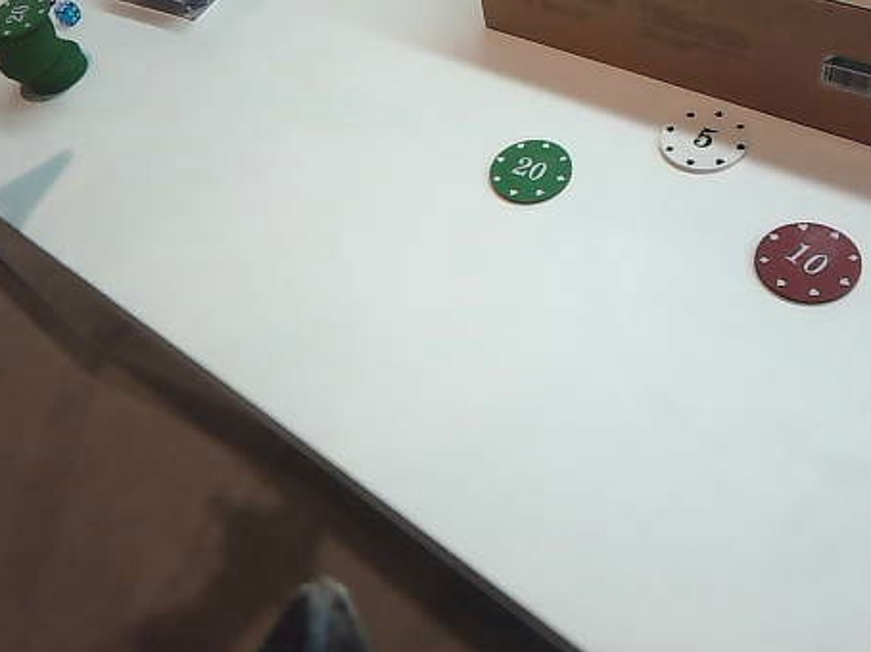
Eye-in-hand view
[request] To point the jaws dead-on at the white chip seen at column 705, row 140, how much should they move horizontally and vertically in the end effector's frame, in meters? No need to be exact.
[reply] right by 0.14; down by 0.08
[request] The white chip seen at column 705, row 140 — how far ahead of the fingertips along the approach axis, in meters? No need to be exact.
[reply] 0.31
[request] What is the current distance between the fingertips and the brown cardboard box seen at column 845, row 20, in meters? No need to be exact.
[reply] 0.33
